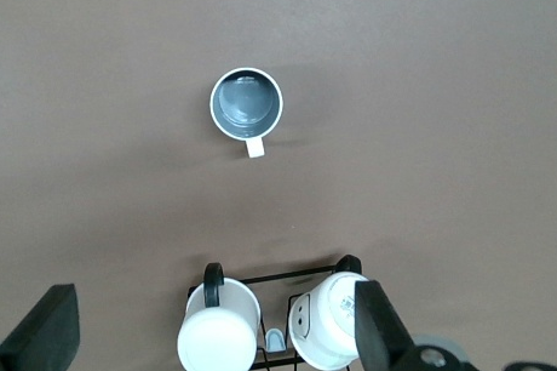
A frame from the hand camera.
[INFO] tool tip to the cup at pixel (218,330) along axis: 316 millimeters
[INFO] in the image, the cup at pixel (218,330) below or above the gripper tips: below
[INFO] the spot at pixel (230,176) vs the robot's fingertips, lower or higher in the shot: higher
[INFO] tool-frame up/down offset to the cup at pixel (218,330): 205 millimeters down
